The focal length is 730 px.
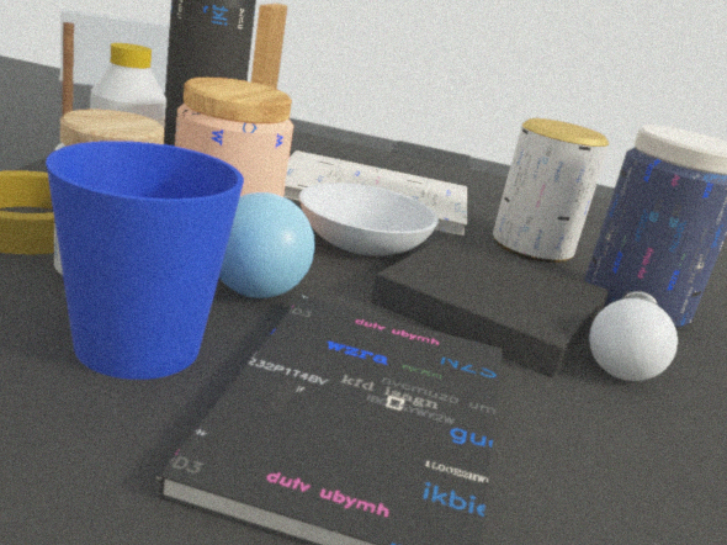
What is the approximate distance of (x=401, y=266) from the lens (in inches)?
19.89

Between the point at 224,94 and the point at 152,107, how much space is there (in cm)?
9.6

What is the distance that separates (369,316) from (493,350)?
7.8 cm

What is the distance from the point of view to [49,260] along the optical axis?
0.467 metres

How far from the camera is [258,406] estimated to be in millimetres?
343

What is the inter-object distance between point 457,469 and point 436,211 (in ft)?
1.230

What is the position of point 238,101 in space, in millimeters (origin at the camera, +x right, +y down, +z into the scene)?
(-82, -112, 478)

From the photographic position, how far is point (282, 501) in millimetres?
287

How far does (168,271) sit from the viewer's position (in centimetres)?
33.7

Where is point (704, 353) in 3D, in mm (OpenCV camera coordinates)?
(241, 57, 517)

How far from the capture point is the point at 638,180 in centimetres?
51.5

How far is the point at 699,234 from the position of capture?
50.6 cm

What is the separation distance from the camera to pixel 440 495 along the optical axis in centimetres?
30.8

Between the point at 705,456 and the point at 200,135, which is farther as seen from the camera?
the point at 200,135

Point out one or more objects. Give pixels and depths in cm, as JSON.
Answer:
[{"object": "can", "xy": [548, 189], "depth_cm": 60.3}, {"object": "bowl", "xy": [366, 215], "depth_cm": 62.7}, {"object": "cup", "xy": [141, 250], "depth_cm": 32.6}, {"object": "ball", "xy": [266, 247], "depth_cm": 43.3}]

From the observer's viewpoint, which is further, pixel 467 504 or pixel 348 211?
pixel 348 211

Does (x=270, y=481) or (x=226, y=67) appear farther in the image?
(x=226, y=67)

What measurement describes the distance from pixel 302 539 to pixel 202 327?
136 millimetres
